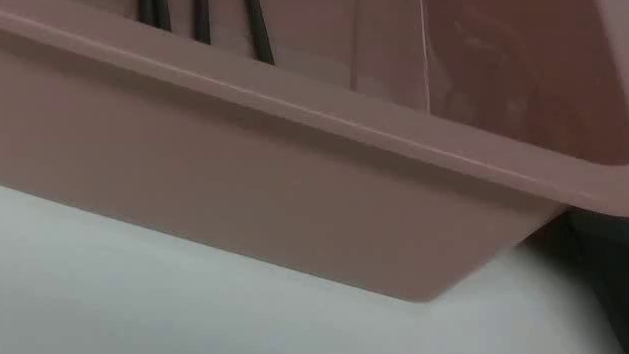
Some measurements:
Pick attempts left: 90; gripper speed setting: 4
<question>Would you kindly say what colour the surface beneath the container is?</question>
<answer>The surface beneath the container is white or very pale grey.</answer>
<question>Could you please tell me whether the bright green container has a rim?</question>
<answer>It does have a rim, but the container is a dusty, brownish pink rather than bright green.</answer>
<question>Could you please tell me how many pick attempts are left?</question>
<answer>90 pick attempts</answer>
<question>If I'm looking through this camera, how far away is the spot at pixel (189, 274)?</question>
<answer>10.9 in</answer>
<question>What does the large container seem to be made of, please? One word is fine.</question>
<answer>Plastic</answer>
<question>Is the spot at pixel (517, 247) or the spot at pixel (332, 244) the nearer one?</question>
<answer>The spot at pixel (332, 244)</answer>
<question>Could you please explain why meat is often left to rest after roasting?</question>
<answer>Resting lets the juices settle back through the meat, so less is lost when it is carved.</answer>
